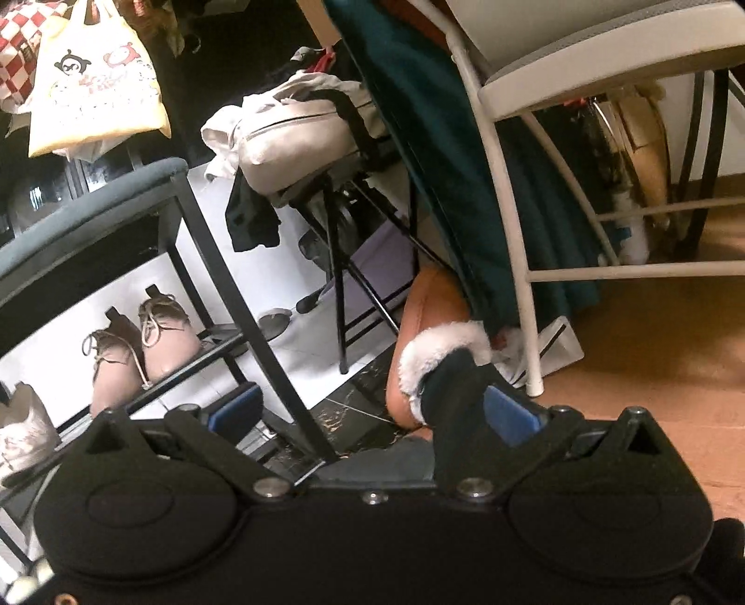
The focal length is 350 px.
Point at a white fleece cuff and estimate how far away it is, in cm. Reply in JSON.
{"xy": [436, 343], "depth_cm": 44.5}
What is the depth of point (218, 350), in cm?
35.7
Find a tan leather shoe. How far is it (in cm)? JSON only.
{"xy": [172, 343], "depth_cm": 37.5}
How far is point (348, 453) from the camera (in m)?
0.505
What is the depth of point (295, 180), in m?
0.456
